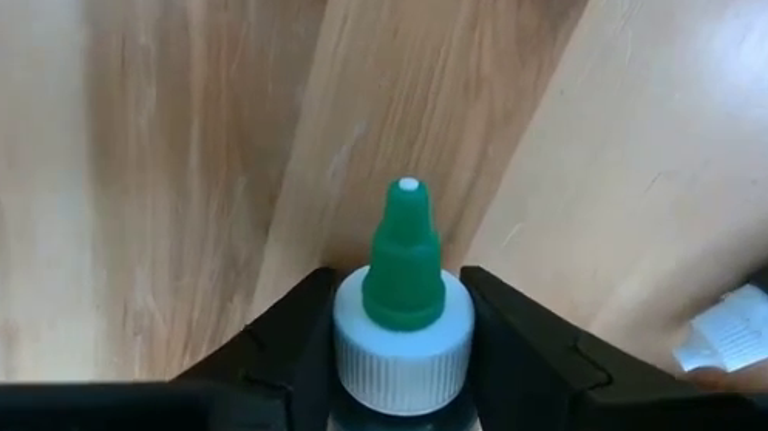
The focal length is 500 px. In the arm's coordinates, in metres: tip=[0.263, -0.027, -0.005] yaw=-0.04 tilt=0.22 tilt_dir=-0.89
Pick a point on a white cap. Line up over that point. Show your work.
White cap: at (744, 332)
Going straight down, the gripper lands at: (403, 292)
Error right in the image ≈ 0.083 m
Error up in the image ≈ -0.016 m
Image right, in the arm's axes = (cos(yaw), sin(yaw)) = (cos(-0.04), sin(-0.04)) = (0.999, -0.040)
Image up, in the arm's axes = (-sin(yaw), cos(yaw)) = (0.040, 0.999)
Move = error right × image right + error up × image up = 0.083 × (0.999, -0.040) + (-0.016) × (0.040, 0.999) = (0.082, -0.019) m
Goal = tip + move = (0.263, -0.027) + (0.082, -0.019) = (0.345, -0.046) m
Distance to move = √(0.082² + (-0.019)²) = 0.084 m
Lined up to begin with (within 0.02 m)? 0.084 ≥ 0.02, so no
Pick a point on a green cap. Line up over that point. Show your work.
Green cap: at (404, 280)
Going straight down, the gripper lands at: (403, 292)
Error right in the image ≈ -0.005 m
Error up in the image ≈ 0.018 m
Image right, in the arm's axes = (cos(yaw), sin(yaw)) = (cos(-0.04), sin(-0.04)) = (0.999, -0.040)
Image up, in the arm's axes = (-sin(yaw), cos(yaw)) = (0.040, 0.999)
Move = error right × image right + error up × image up = -0.005 × (0.999, -0.040) + 0.018 × (0.040, 0.999) = (-0.004, 0.018) m
Goal = tip + move = (0.263, -0.027) + (-0.004, 0.018) = (0.259, -0.009) m
Distance to move = √((-0.004)² + 0.018²) = 0.018 m
Lined up to begin with (within 0.02 m)? 0.018 < 0.02, so yes
